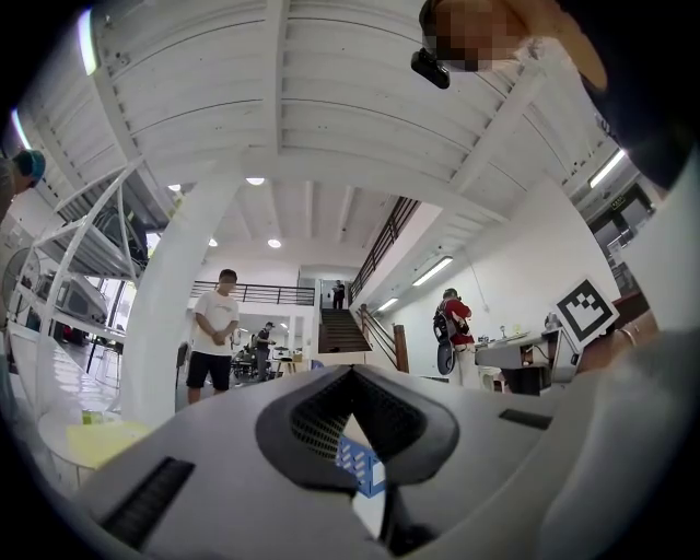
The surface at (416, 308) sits 4.56m from the camera.
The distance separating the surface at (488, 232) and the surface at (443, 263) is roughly 1.01m.
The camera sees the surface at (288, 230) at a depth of 7.59m.
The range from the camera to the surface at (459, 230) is 2.57m.
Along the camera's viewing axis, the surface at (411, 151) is 1.44m out.
